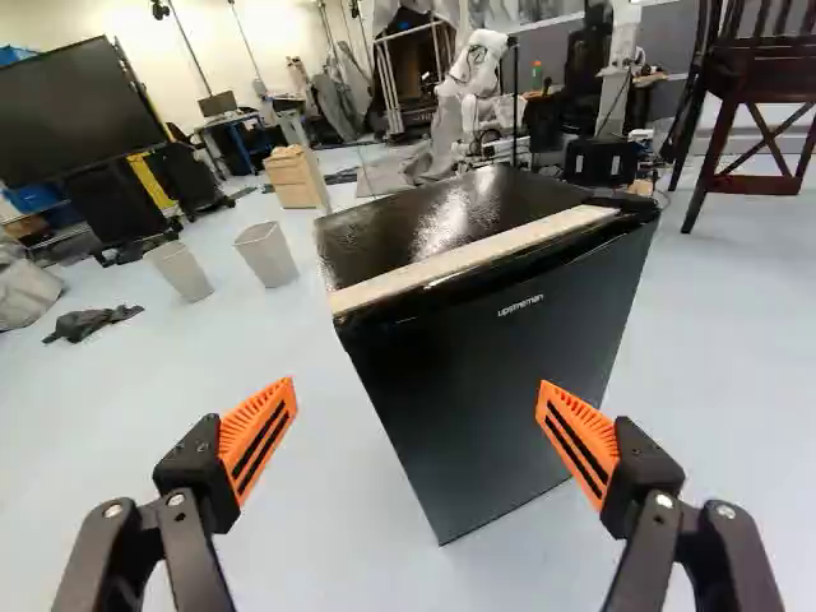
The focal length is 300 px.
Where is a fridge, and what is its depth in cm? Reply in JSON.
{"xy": [497, 371], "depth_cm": 48.3}
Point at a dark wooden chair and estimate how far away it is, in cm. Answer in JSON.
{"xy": [754, 97], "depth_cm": 132.3}
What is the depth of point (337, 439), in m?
1.136
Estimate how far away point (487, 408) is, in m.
0.533
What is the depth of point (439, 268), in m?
0.403
